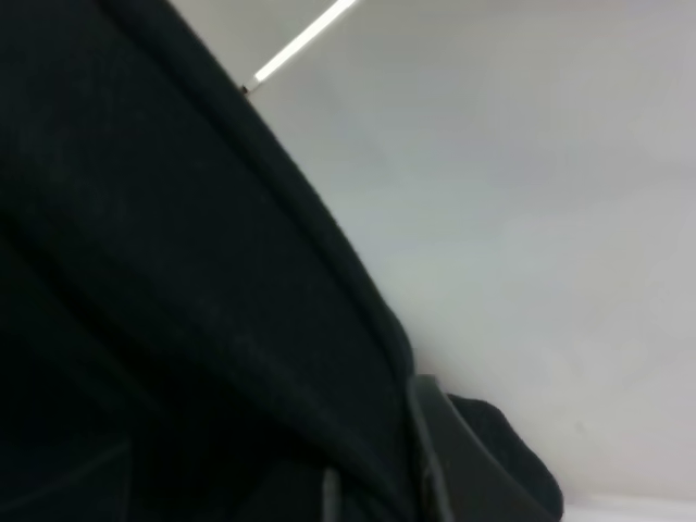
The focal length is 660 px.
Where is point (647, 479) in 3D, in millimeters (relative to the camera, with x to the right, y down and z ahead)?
(227, 166, 512)

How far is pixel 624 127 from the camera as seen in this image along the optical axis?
326mm

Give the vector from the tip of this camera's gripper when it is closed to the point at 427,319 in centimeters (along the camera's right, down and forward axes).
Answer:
(5.6, 1.4, 38.0)

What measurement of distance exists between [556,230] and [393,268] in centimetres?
12.9

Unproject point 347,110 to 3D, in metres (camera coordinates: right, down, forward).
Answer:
(-0.002, -0.090, 0.392)

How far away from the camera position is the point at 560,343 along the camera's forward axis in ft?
1.480

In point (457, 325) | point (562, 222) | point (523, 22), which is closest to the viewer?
point (523, 22)

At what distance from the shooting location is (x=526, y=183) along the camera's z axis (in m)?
0.372

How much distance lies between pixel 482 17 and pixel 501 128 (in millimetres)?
61

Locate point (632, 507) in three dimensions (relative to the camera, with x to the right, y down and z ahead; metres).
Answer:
(0.221, 0.193, 0.526)

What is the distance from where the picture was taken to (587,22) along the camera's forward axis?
0.300 metres

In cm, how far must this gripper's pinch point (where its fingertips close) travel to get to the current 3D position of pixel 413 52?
26.5

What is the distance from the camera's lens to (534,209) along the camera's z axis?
382 mm

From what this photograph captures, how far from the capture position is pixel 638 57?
300 millimetres

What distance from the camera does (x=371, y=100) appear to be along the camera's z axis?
0.379m

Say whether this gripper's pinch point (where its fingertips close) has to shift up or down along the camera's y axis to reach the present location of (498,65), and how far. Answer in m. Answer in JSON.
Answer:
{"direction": "up", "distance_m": 0.127}

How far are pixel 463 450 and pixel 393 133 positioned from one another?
31.5 cm

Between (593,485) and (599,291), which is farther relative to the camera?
(593,485)

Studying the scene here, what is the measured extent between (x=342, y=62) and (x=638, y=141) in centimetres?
16.0

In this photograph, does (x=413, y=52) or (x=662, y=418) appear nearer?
(x=413, y=52)

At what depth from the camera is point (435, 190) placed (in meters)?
0.406

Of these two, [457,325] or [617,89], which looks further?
[457,325]

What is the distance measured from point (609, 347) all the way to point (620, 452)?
12.0 centimetres

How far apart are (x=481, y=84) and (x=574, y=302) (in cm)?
15.9

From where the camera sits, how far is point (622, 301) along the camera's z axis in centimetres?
40.1

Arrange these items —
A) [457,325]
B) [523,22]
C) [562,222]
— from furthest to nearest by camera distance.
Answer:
[457,325] > [562,222] > [523,22]
